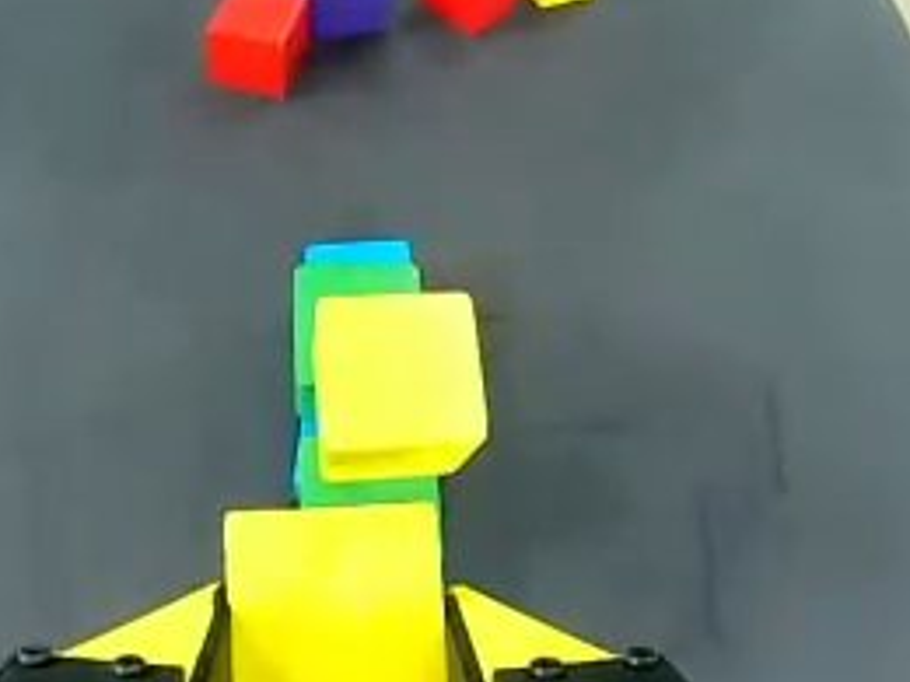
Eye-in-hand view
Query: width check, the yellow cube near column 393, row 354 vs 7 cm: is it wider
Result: no
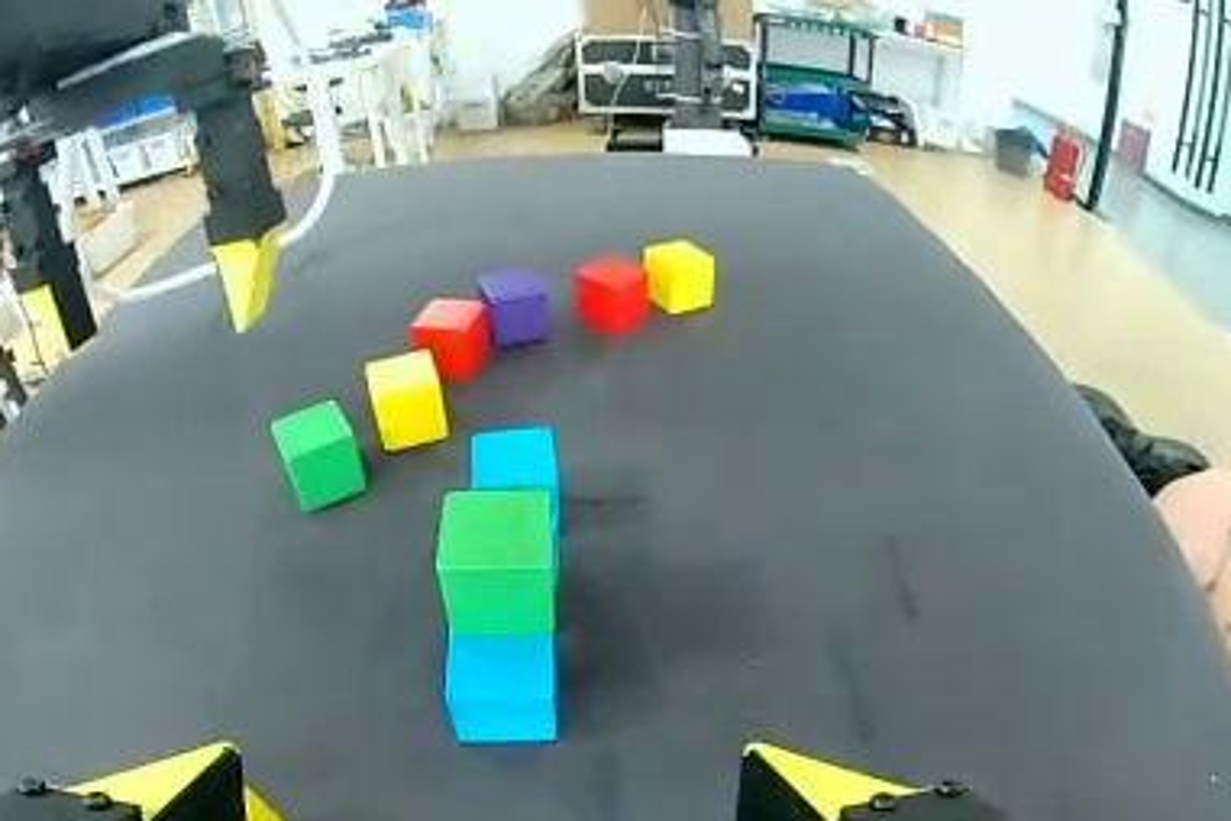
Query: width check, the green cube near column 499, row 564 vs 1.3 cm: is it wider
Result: yes
